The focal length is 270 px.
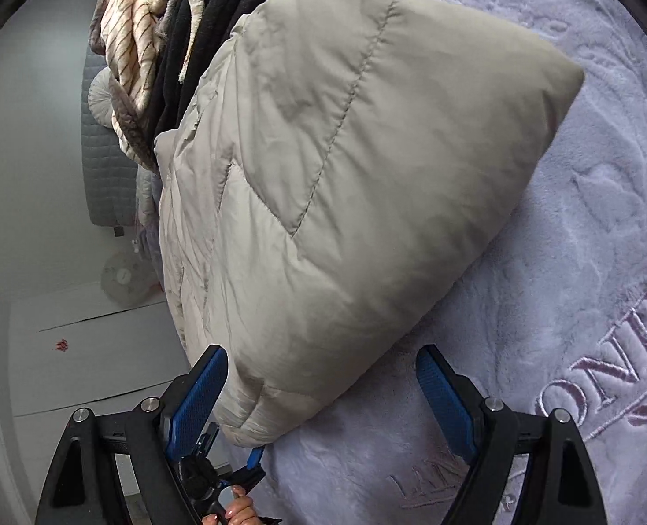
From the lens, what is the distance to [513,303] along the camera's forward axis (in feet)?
0.307

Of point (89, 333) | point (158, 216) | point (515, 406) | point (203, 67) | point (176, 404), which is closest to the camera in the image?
point (176, 404)

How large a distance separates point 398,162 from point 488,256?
2.65 inches

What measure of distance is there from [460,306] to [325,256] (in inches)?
2.88

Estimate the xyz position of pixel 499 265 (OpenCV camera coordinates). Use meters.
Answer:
(0.074, 0.000, 0.097)

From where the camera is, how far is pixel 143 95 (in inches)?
10.78

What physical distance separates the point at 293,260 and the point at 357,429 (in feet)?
0.526

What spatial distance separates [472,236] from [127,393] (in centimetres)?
219.3

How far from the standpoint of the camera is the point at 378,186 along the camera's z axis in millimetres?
69

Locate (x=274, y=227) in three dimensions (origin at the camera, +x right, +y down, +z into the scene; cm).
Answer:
(-1.8, -1.3, 10.1)

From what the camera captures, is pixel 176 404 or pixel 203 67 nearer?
pixel 176 404

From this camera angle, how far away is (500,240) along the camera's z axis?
95 millimetres

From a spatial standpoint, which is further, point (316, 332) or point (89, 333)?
point (89, 333)

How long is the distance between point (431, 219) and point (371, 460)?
0.653 ft

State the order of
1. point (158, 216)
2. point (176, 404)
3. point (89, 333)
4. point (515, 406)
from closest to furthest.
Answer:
point (176, 404), point (515, 406), point (158, 216), point (89, 333)

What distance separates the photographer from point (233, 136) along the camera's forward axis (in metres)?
0.114

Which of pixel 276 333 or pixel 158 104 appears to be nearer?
pixel 276 333

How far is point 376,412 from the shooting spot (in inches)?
6.45

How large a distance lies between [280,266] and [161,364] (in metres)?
2.083

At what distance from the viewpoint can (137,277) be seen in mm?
1730

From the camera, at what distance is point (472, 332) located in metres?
0.110

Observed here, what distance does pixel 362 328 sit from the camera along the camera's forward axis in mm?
88

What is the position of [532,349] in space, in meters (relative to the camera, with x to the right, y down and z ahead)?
(0.090, 0.036, 0.087)
